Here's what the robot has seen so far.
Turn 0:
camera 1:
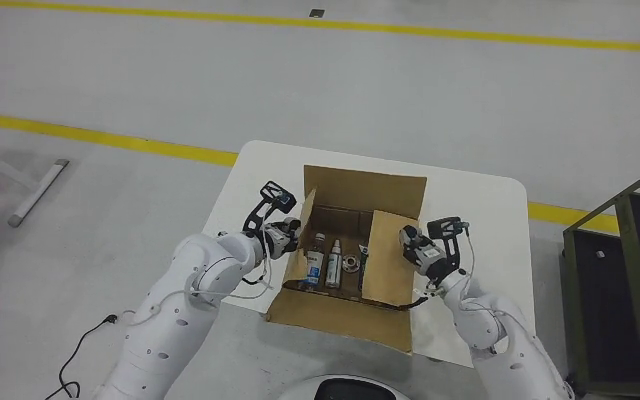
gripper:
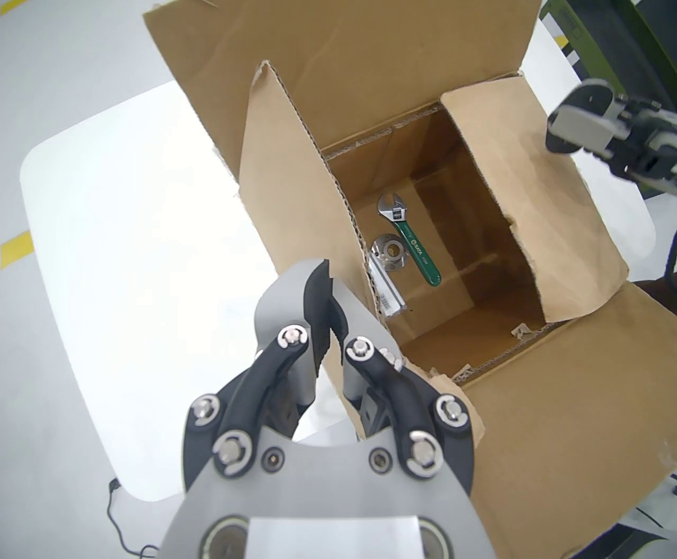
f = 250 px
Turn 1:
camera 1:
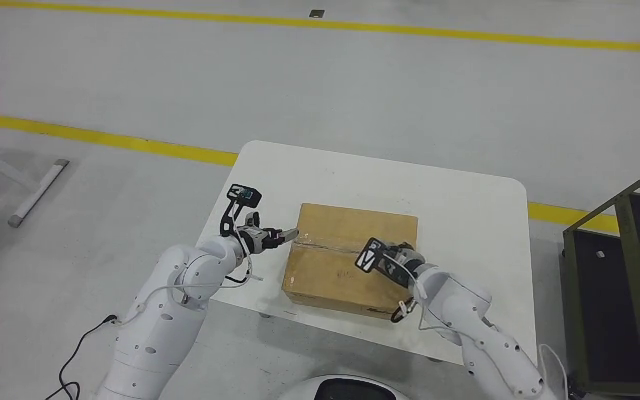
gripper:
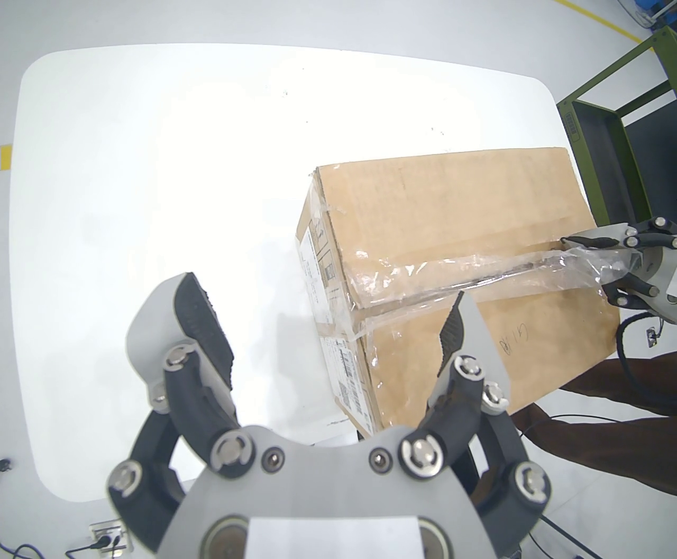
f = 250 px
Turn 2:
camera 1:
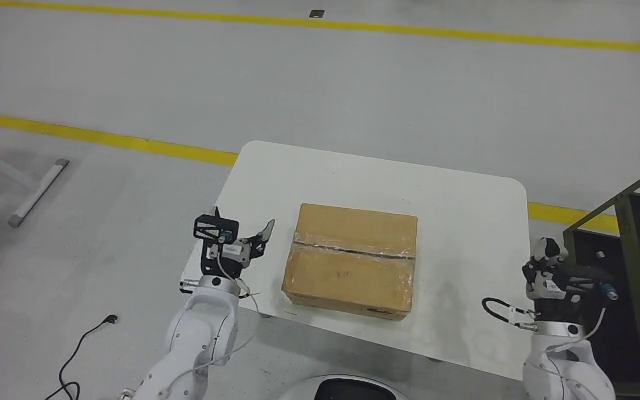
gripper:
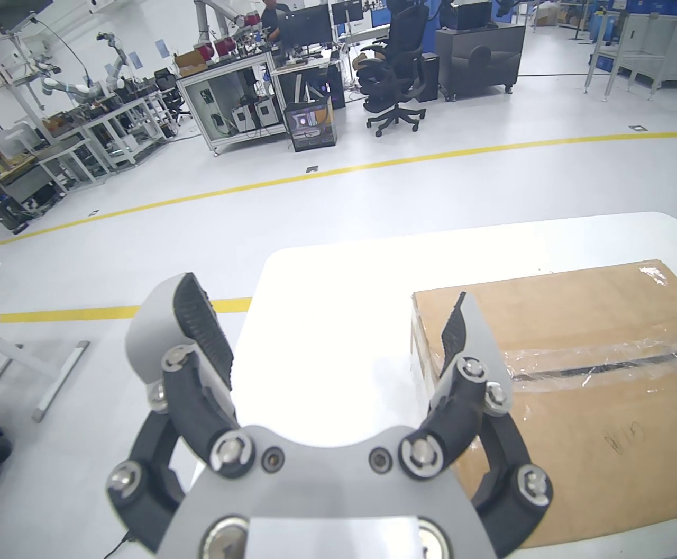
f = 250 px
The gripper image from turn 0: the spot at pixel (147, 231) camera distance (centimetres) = 37
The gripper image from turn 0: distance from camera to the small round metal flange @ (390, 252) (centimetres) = 38
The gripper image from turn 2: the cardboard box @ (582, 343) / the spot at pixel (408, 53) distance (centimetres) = 292
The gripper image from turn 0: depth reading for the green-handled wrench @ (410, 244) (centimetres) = 37
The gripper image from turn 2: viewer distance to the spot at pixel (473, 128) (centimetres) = 236
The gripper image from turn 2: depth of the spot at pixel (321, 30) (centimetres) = 257
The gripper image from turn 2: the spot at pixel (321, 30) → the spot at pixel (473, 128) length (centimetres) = 194
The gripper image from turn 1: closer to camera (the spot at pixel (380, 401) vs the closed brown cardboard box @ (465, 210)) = spot at pixel (380, 401)
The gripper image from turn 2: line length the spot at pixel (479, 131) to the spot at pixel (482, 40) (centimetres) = 109
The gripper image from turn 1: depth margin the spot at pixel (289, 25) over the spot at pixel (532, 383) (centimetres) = 88
